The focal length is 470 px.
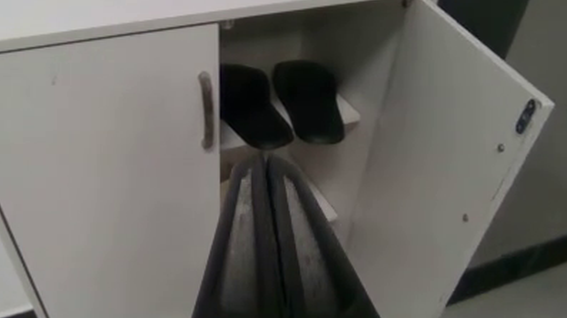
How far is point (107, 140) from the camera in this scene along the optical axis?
42.0cm

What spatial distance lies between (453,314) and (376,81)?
66.8cm

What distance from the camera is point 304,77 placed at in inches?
27.28

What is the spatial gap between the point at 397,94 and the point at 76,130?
364 millimetres

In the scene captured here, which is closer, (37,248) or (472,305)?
(37,248)

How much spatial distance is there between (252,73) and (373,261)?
32.6 cm

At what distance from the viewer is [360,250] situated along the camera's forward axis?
72.8 centimetres

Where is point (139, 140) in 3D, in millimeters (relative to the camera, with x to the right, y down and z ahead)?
(-139, -18, 437)

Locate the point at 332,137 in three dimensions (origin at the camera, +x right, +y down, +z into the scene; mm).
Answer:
(58, -26, 599)

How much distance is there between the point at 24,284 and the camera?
46.3 centimetres

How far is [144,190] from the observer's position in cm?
47.5

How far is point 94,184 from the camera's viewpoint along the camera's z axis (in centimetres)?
44.0

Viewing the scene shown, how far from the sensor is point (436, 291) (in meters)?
0.59

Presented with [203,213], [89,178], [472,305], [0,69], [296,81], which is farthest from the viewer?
[472,305]

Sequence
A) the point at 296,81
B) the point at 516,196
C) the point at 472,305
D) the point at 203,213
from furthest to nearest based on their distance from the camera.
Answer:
the point at 472,305, the point at 516,196, the point at 296,81, the point at 203,213

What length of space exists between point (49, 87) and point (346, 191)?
47.5cm

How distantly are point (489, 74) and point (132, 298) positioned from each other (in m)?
0.47

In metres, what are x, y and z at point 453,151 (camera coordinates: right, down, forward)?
(0.175, -0.006, 0.515)

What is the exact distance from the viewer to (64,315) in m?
0.53

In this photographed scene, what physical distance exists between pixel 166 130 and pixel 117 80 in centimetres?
7.2

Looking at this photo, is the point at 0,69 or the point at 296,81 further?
the point at 296,81

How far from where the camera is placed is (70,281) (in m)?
0.50

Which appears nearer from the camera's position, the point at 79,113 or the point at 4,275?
the point at 79,113
